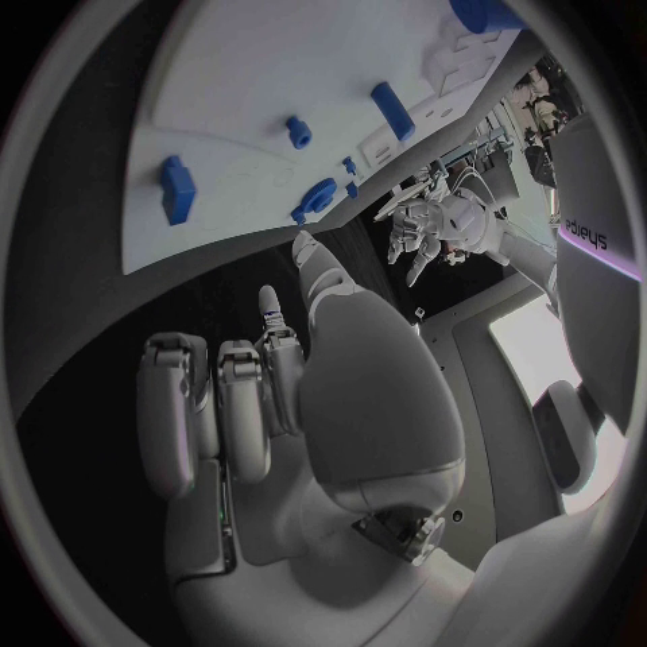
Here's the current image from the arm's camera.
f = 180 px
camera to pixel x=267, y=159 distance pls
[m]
~0.13 m

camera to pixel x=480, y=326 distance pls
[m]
~1.92 m

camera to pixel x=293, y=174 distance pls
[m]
~0.18 m

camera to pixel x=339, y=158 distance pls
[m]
~0.19 m

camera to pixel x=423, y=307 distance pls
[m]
~2.95 m

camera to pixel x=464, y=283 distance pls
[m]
~2.46 m

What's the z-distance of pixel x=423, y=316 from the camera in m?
~3.01 m

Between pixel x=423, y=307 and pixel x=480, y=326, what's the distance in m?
~1.11 m

